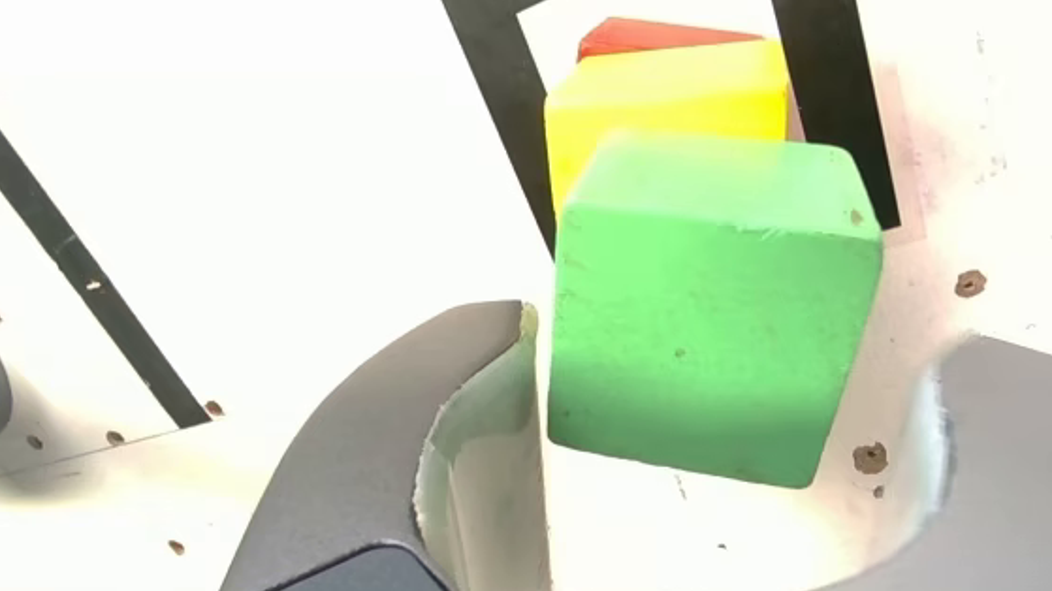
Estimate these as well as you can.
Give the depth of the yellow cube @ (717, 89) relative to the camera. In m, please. 0.120 metres
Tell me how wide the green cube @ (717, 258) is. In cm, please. 3.8 centimetres
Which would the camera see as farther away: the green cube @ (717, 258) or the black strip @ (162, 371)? The black strip
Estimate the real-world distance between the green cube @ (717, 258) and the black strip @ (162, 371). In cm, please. 27.4 centimetres
